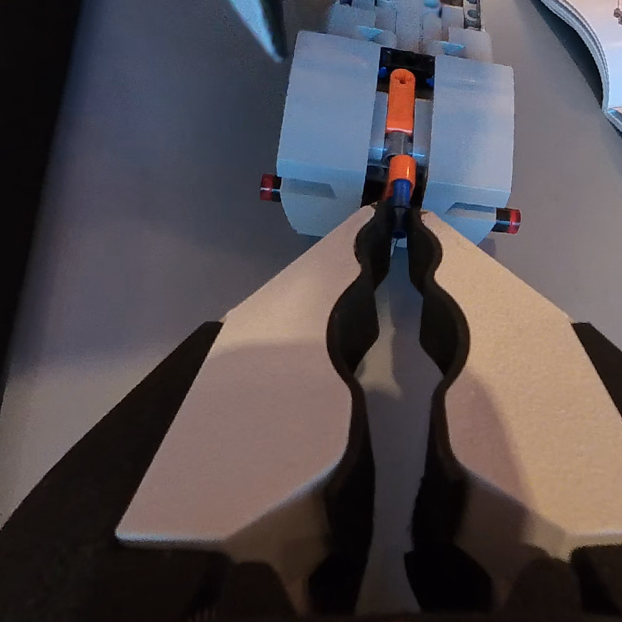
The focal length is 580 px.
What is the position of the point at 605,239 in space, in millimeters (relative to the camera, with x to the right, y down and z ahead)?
(113, -27, 200)

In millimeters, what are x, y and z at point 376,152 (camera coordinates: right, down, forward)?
(20, -45, 156)

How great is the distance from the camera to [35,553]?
7.1 cm

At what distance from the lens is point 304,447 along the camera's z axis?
0.077m

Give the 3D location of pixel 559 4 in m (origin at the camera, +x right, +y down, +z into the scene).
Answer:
(0.118, -0.143, 0.241)

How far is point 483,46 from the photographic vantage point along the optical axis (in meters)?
0.175

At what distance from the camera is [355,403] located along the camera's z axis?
82mm

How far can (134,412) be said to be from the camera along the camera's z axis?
0.283ft

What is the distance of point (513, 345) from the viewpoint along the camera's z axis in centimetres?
8.7

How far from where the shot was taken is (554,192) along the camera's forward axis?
20.9cm

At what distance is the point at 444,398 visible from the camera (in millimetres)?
81

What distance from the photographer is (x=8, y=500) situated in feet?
0.528
